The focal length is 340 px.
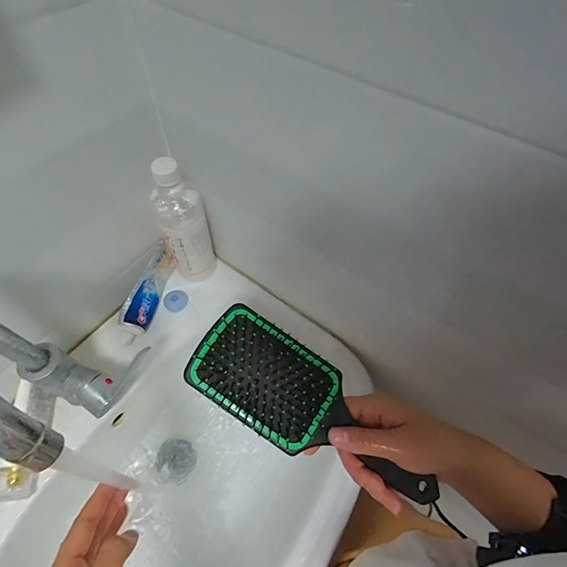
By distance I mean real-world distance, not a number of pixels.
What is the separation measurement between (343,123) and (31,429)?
11.60 inches

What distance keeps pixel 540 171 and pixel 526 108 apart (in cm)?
5.4

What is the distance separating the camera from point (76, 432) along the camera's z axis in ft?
1.51

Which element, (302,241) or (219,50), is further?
(302,241)

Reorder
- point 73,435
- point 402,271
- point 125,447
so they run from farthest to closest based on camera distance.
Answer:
1. point 125,447
2. point 73,435
3. point 402,271

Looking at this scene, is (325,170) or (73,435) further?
(73,435)

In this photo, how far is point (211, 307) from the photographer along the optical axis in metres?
0.54

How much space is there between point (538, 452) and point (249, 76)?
1.738ft

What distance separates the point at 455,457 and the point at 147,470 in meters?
0.45

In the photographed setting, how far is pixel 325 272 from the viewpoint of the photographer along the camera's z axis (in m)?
0.43

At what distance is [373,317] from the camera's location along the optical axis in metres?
0.43

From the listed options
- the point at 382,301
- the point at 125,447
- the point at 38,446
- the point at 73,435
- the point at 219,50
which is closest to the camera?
the point at 38,446

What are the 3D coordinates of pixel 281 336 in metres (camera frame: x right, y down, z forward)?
(-0.001, 0.045, 0.286)

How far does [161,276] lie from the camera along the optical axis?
543 millimetres

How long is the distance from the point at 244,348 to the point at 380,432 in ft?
0.42

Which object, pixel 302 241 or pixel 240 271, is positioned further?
pixel 240 271

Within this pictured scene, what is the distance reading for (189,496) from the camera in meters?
0.50

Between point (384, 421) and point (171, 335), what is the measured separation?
1.160ft

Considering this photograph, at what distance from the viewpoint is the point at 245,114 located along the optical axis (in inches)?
12.77

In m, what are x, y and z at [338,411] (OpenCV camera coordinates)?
(0.046, 0.106, 0.280)

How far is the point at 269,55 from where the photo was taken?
0.27 meters

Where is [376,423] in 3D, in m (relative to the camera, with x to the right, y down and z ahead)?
(0.075, 0.113, 0.273)

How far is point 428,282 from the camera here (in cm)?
34.5
